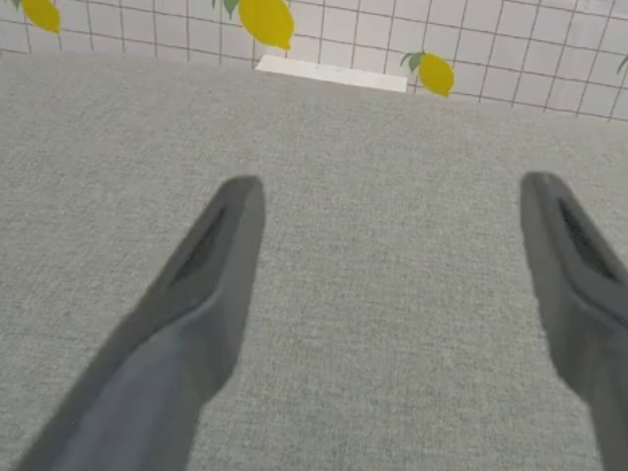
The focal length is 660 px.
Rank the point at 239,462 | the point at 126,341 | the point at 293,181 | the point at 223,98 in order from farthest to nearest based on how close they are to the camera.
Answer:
1. the point at 223,98
2. the point at 293,181
3. the point at 239,462
4. the point at 126,341

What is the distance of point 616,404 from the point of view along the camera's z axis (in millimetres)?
74

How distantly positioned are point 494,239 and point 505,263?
0.057 feet

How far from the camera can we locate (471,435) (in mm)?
233

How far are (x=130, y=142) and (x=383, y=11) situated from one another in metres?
0.630

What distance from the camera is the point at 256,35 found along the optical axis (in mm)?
956

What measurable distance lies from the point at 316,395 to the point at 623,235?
0.582ft

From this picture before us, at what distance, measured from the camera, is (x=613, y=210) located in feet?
1.096

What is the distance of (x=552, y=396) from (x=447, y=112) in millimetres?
219

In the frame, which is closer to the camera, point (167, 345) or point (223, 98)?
point (167, 345)

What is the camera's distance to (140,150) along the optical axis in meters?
0.360

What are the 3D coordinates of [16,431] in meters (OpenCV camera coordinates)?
(-0.096, 0.063, 0.230)

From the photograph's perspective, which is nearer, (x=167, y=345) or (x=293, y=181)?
(x=167, y=345)

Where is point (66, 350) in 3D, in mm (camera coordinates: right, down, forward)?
(-90, 41, 255)

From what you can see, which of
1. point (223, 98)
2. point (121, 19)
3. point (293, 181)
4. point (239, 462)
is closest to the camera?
point (239, 462)

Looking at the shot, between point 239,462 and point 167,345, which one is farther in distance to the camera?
point 239,462

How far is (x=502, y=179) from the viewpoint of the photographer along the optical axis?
13.85 inches

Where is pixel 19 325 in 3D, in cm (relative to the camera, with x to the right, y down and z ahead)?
(-11.1, 3.3, 26.4)

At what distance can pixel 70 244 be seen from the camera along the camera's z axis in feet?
0.988

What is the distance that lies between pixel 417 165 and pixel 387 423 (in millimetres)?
164

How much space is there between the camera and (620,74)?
2.943ft

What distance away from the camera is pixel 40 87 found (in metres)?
0.423

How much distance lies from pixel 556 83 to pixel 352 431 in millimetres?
824
